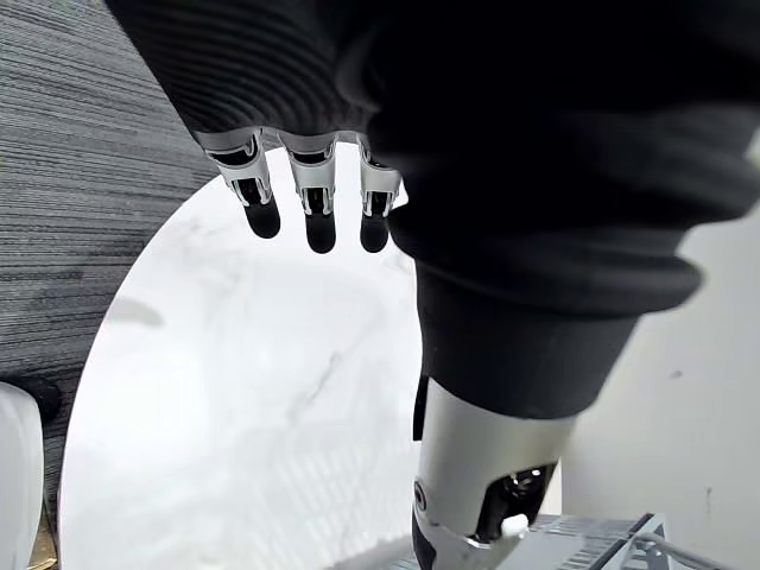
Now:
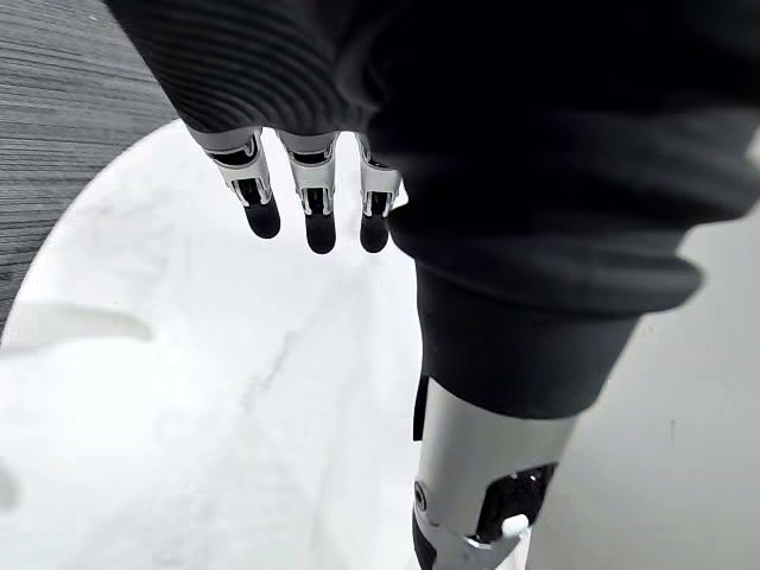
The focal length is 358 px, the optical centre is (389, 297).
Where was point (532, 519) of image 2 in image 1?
on the gripper
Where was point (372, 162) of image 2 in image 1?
on the gripper
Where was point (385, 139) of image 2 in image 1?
on the gripper
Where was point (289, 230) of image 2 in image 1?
hidden
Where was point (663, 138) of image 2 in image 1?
on the gripper
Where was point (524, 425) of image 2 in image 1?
on the gripper
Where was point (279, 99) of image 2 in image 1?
on the gripper
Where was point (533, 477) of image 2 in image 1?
on the gripper
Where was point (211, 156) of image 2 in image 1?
on the gripper
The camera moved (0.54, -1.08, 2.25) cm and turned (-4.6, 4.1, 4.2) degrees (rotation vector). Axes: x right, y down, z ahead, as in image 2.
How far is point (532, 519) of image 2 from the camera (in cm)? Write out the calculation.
Match in image 1: it moves with the camera, so can't triangulate
Estimated depth ≈ 7.5 cm
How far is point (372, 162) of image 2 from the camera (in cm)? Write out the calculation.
Match in image 1: it moves with the camera, so can't triangulate
Estimated depth ≈ 13.0 cm
